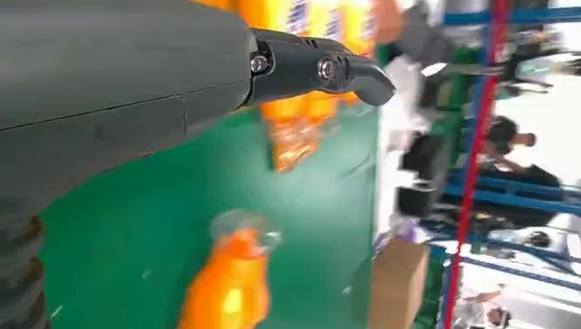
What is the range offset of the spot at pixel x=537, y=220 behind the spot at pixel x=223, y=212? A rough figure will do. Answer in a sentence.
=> The depth gap between the spot at pixel x=223, y=212 and the farther spot at pixel x=537, y=220 is 170cm.
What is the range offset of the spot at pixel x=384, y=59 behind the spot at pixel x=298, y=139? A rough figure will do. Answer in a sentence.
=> The depth gap between the spot at pixel x=298, y=139 and the farther spot at pixel x=384, y=59 is 27cm.
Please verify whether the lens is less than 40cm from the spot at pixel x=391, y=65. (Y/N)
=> N.
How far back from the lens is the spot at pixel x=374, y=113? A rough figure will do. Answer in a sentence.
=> The camera is separated from the spot at pixel x=374, y=113 by 81cm.
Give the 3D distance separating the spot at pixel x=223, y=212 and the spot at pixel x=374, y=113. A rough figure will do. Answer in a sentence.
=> A straight line from the spot at pixel x=223, y=212 to the spot at pixel x=374, y=113 would be 48cm long.
